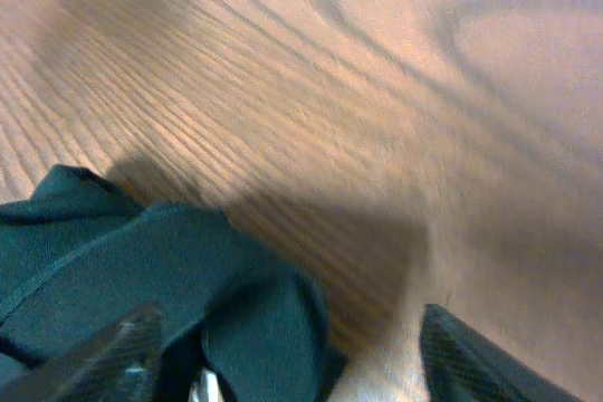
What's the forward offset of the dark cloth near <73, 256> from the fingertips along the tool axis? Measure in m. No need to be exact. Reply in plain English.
The approach-axis offset between the TCP and the dark cloth near <73, 256> is 0.06m.
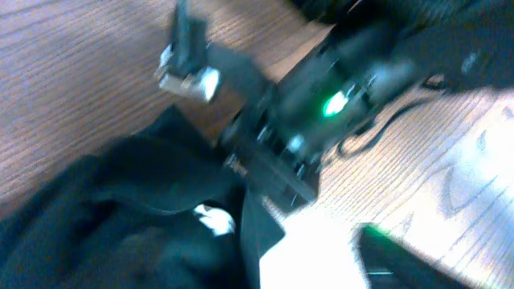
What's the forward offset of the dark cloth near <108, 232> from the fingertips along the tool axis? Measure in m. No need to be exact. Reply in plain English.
The approach-axis offset between the TCP and the dark cloth near <108, 232> is 0.08m.
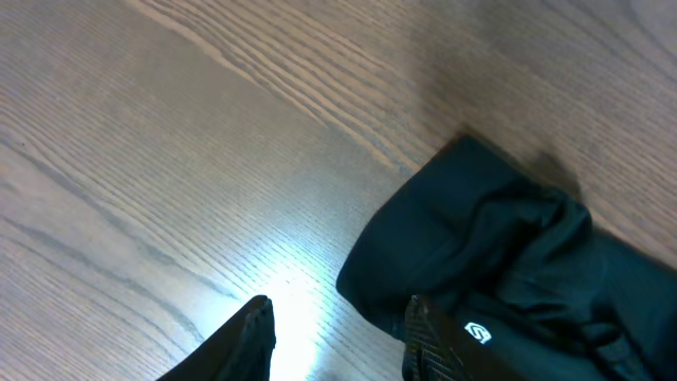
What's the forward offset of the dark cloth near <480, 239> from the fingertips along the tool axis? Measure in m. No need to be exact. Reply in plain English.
The approach-axis offset between the TCP and the dark cloth near <480, 239> is 0.18m.
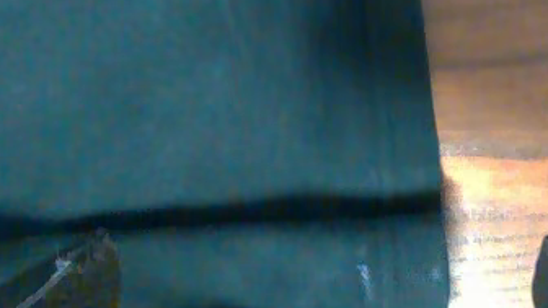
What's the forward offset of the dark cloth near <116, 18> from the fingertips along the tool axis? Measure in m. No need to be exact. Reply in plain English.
The approach-axis offset between the TCP and the dark cloth near <116, 18> is 0.11m.
